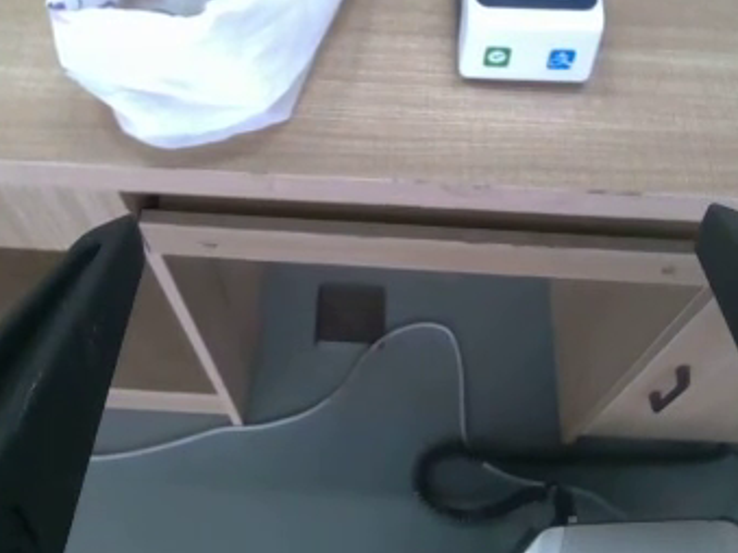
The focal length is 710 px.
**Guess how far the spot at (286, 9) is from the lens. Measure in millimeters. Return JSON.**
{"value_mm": 457}

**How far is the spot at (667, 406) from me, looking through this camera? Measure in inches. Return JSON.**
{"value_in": 36.3}

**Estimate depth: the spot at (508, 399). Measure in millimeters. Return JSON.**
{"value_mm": 1157}

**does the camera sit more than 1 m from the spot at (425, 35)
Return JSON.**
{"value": false}

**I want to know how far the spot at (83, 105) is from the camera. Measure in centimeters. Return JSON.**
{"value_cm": 50.8}

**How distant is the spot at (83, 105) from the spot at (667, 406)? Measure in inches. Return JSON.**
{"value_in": 30.2}

